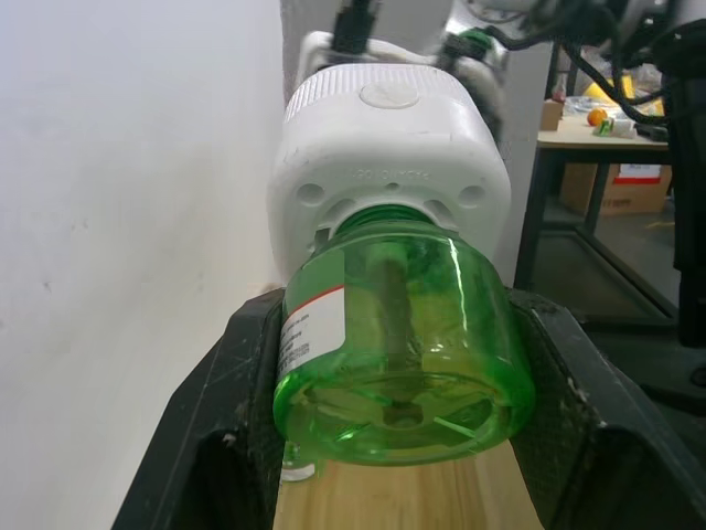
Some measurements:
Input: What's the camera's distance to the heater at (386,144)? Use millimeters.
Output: Approx. 87 millimeters.
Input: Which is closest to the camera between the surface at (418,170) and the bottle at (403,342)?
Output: The bottle at (403,342).
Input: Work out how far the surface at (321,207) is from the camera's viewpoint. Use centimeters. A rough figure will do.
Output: Approx. 9 centimeters.
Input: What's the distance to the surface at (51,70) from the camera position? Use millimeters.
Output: Approx. 230 millimeters.
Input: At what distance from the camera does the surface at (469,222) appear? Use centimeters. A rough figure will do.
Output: Approx. 10 centimeters.
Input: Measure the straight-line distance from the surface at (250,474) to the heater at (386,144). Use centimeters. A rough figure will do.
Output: Approx. 6 centimeters.
